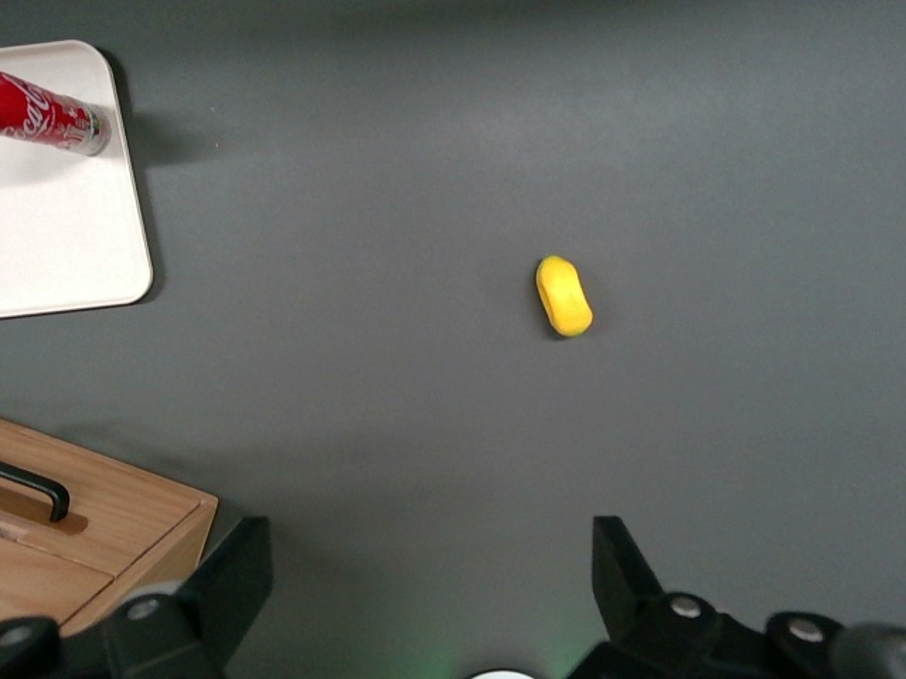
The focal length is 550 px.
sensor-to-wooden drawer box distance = 521 mm
